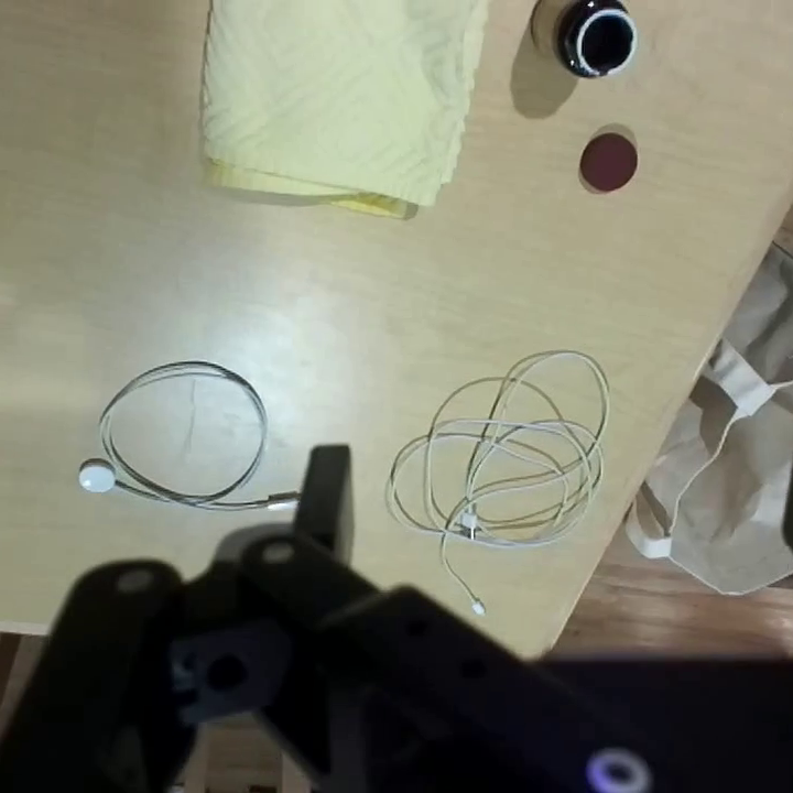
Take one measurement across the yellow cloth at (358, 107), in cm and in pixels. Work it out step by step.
True span ≈ 17.3 cm
Edges: (203, 107), (467, 107)
Apparent span = 467 − 203 = 264 px
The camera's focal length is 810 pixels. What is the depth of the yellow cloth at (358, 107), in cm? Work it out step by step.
Depth = focal length × true span / apparent span = 810 × 17.3 / 264 = 53.1 cm
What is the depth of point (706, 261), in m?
0.651
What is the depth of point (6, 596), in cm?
71.8
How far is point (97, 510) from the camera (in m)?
0.685
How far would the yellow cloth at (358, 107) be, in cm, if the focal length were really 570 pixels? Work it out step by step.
Depth = focal length × true span / apparent span = 570 × 17.3 / 264 = 37.4 cm
